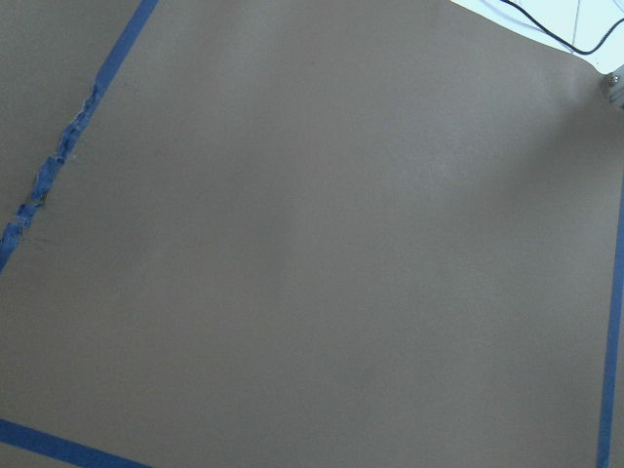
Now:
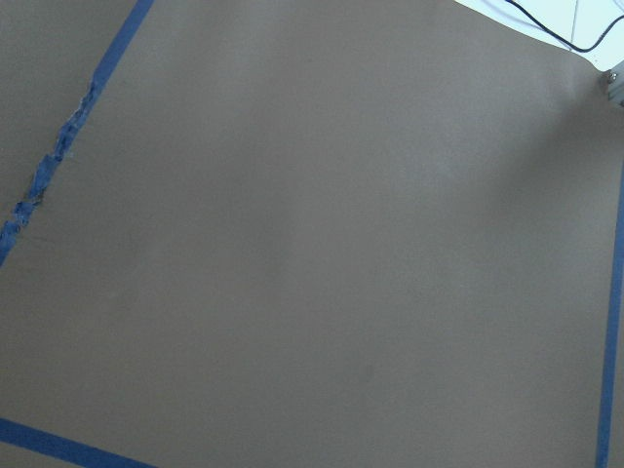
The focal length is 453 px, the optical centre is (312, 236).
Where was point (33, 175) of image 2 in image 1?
[36, 177]
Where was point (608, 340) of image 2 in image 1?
[610, 343]
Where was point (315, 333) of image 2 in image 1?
[316, 336]
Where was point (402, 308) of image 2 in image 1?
[403, 311]
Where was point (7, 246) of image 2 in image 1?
[9, 248]
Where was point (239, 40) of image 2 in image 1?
[241, 42]
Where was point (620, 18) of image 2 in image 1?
[621, 21]
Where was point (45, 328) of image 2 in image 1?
[47, 329]
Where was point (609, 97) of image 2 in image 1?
[611, 100]
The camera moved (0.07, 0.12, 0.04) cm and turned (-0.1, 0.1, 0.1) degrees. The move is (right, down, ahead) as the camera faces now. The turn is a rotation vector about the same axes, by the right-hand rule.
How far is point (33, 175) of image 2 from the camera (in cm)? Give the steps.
Match in image 1: (36, 177)
Lens distortion: small
Without the rotation = (36, 177) rotated by (0.1, -0.1, -0.1) degrees = (35, 177)
Shift in x = 35 − 33 = 2 px, too small to triangulate
Depth by eye ≈ 26.5 cm
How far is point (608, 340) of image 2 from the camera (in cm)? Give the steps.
Match in image 1: (610, 343)
Lens distortion: small
Without the rotation = (610, 343) rotated by (0.1, -0.1, -0.1) degrees = (609, 342)
Shift in y = 342 − 340 = 2 px, too small to triangulate
Depth by eye ≈ 32.9 cm
